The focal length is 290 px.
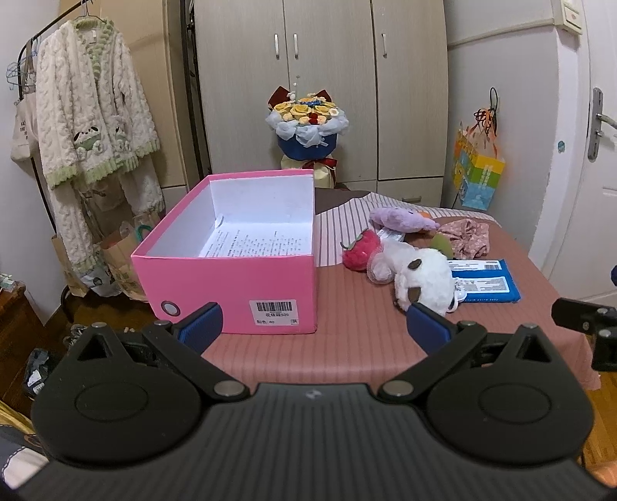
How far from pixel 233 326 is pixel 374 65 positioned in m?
1.118

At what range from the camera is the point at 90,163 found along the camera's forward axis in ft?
2.498

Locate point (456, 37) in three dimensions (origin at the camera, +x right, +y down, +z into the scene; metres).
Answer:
(0.653, -0.898, 0.937)

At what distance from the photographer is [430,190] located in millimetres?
1315

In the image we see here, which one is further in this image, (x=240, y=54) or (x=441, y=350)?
(x=240, y=54)

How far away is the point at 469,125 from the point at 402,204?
66.5 cm

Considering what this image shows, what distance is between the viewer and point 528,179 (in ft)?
2.251

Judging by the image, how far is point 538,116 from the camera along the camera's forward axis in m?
0.586

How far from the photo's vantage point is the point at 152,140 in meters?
1.038

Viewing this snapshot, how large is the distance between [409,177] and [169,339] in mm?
1326

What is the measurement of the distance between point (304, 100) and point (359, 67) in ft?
1.092

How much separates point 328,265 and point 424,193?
1047 mm

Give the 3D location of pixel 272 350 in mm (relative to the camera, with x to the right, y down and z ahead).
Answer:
(-43, 127, 303)

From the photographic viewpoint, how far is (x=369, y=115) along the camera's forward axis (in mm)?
1113

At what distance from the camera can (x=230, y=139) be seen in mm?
1102

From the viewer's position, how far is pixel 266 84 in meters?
1.011

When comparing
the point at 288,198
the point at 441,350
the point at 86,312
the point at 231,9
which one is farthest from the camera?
the point at 86,312

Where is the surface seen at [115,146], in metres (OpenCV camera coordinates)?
(-0.753, -0.351, 0.878)

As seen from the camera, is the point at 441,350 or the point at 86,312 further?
the point at 86,312

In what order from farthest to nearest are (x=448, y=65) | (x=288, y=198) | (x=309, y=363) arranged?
1. (x=448, y=65)
2. (x=288, y=198)
3. (x=309, y=363)

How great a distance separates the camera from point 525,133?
0.664m

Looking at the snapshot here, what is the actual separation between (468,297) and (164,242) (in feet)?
1.379

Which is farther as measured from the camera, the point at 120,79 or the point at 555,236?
the point at 120,79
